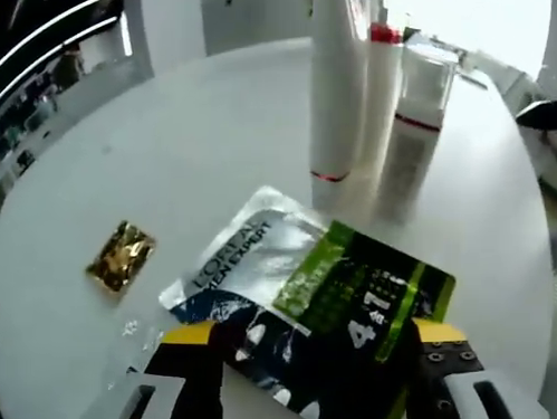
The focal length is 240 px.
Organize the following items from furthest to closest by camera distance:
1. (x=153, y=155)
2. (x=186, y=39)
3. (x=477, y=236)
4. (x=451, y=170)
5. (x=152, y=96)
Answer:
(x=186, y=39)
(x=152, y=96)
(x=153, y=155)
(x=451, y=170)
(x=477, y=236)

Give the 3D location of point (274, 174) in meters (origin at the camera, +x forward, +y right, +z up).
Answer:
(0.211, -0.004, 0.031)

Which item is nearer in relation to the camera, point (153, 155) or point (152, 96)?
point (153, 155)

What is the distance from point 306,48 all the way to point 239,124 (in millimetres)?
713

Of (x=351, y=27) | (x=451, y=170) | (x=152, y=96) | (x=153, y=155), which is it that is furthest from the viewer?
(x=152, y=96)

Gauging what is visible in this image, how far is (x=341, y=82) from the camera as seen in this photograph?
4.06 inches

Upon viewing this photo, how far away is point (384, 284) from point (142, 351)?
158 millimetres

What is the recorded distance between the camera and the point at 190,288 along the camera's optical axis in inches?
5.50

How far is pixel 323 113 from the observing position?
0.120m

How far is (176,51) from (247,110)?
197.4 centimetres

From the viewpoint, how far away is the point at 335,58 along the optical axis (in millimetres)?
94

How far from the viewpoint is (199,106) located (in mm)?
368

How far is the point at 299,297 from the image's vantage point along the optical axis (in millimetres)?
128

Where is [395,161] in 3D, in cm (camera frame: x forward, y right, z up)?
(12.7, 6.9, 2.9)

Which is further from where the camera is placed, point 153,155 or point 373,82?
point 153,155

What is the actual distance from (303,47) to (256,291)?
981 millimetres

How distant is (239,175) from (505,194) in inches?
11.31

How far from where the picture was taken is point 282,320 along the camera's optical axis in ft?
0.392

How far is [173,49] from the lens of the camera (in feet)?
5.251

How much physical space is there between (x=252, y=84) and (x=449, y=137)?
1.201ft

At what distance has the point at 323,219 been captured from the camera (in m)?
0.166

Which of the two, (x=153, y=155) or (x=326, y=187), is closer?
(x=326, y=187)

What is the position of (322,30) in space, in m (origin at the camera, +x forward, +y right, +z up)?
(0.085, 0.017, 0.083)
